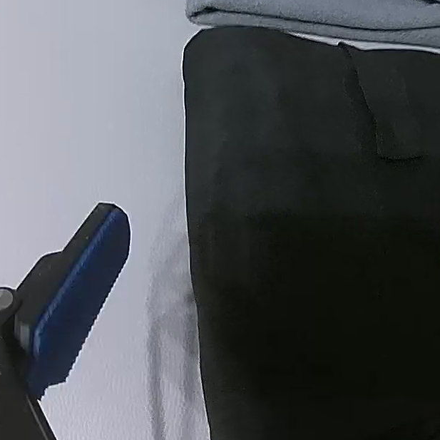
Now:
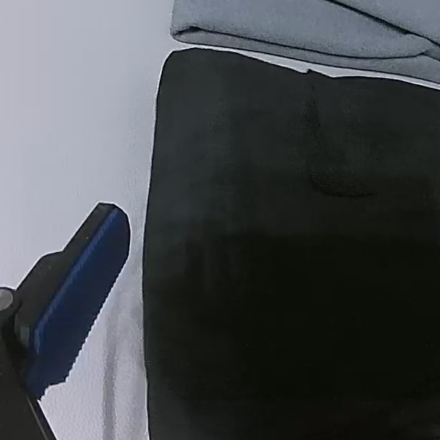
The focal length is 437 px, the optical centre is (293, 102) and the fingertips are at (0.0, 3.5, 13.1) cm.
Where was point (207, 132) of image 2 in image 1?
[240, 111]
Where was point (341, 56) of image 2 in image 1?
[366, 29]
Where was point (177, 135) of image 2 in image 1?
[210, 115]
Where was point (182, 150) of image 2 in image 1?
[217, 130]
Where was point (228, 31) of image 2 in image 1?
[246, 10]
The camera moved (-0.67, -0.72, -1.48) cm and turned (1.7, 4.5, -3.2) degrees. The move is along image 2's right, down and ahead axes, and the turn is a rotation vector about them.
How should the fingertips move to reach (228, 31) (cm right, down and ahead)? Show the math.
In image 1: (246, 10)
Lens distortion: small
Without the rotation = (246, 10) rotated by (-1.7, -4.5, 3.2) degrees = (216, 19)
Disparity in x = 216 - 228 = -12 px
Pixels from centre = 216 - 293 = -77 px
Depth = (focal length * move right - pixels from centre * move ahead) / disparity = (437 * (-0.67) - (-77) * (-1.48)) / (-12) = (-292.79 - 113.96) / (-12) = -406.75 / (-12) = 33.9 cm
Right of the camera = (x - centre x) * depth / focal length = (228 - 293) * 33.9 / 437 = -5.0 cm
Down from the camera = (y - centre y) * depth / focal length = (31 - 102) * 33.9 / 437 = -5.5 cm
From the fingertips = (right, down, depth) - fingertips = (-5.0, -5.5, 33.9) - (0.0, 3.5, 13.1) = (-5.0, -9.0, 20.8) cm
If I closed now, would that point be between the fingertips? no
